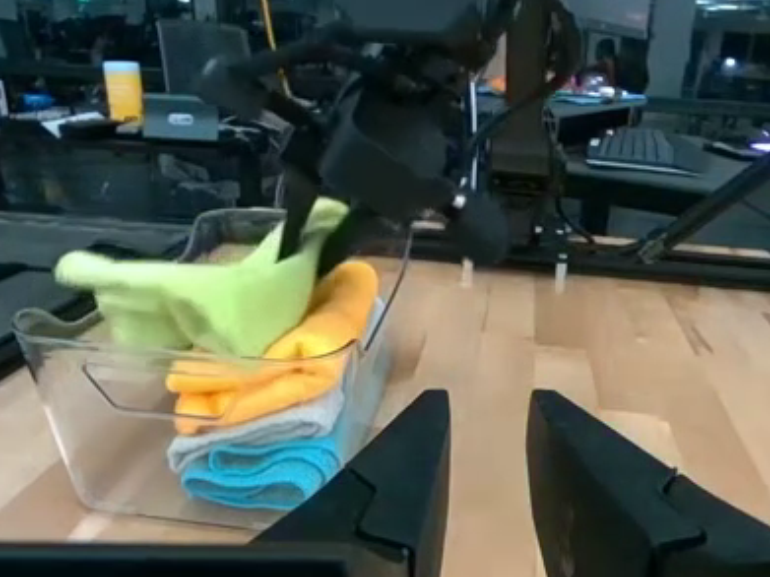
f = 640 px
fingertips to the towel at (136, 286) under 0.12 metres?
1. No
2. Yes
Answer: 1
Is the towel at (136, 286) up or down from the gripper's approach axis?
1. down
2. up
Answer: 1
